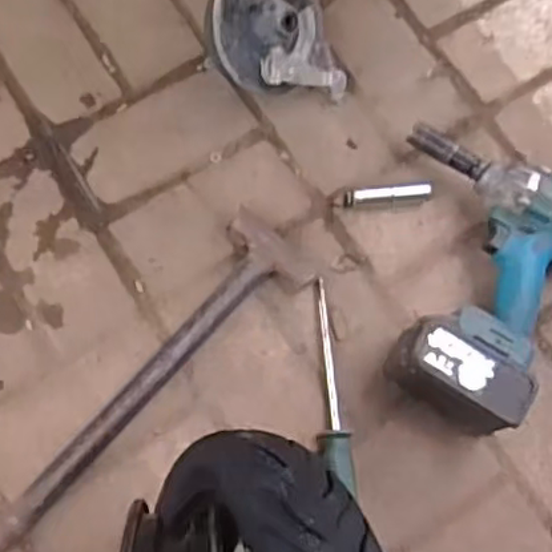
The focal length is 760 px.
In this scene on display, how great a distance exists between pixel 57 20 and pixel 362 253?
0.393 meters

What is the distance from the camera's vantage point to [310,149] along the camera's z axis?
0.779 m

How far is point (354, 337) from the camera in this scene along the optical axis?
733mm

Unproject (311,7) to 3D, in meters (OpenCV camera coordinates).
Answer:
(0.031, -0.259, 0.763)

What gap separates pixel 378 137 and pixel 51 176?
12.94 inches

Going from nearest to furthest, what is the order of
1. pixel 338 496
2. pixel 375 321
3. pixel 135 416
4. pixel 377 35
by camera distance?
pixel 338 496 < pixel 135 416 < pixel 375 321 < pixel 377 35

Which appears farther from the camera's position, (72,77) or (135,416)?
(72,77)

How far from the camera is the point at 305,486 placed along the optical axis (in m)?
0.412

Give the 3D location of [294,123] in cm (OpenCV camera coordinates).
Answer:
(1.5, -15.4, 78.7)

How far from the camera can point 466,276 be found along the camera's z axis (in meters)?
0.768

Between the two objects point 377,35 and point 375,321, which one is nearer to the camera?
point 375,321

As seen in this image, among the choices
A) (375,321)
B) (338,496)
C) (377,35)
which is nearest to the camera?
(338,496)

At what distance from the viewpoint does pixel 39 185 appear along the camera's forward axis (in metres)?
0.718

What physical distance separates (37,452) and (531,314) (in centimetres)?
46.2

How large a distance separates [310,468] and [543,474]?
37.0 cm

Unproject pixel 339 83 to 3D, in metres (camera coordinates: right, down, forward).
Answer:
(0.059, -0.190, 0.783)

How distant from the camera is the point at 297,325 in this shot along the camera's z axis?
72.2cm

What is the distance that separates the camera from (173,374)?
66.9 cm

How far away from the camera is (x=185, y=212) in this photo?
0.740 meters

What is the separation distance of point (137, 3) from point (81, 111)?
0.449 ft

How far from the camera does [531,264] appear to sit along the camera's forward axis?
0.737 meters

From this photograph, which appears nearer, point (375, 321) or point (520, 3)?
point (375, 321)

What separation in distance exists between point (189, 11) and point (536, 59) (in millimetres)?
361
